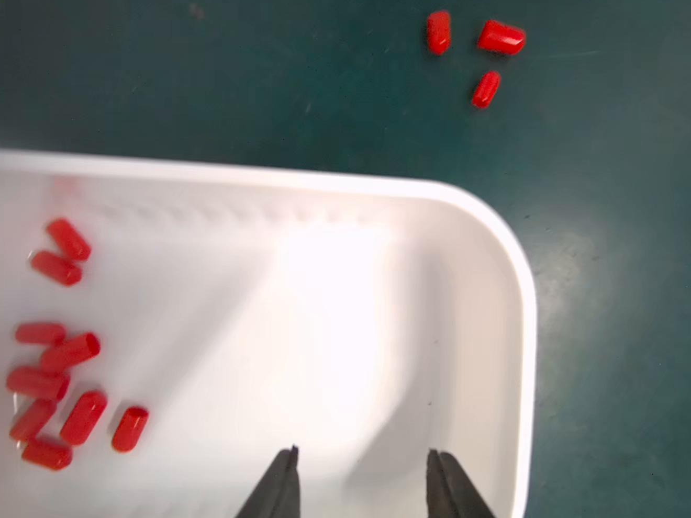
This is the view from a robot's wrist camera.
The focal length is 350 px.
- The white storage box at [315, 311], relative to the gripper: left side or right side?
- Left
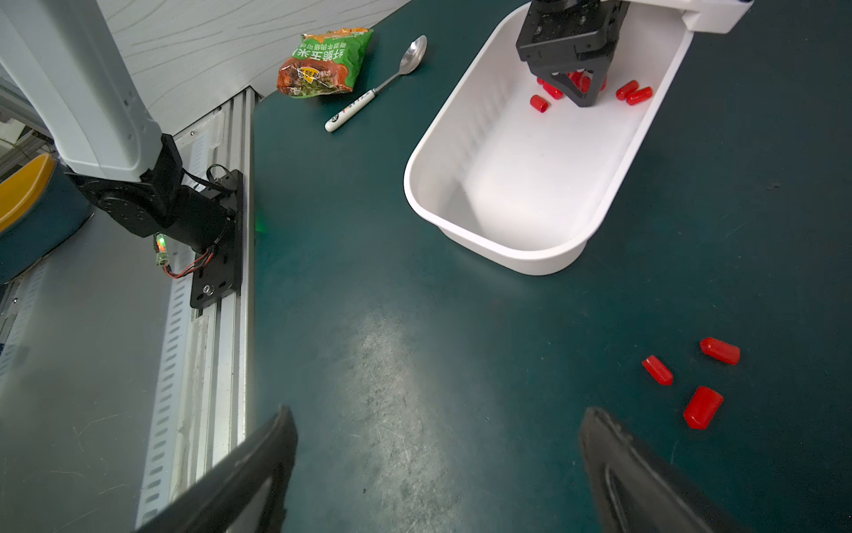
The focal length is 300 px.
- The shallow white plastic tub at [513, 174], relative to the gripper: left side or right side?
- Right
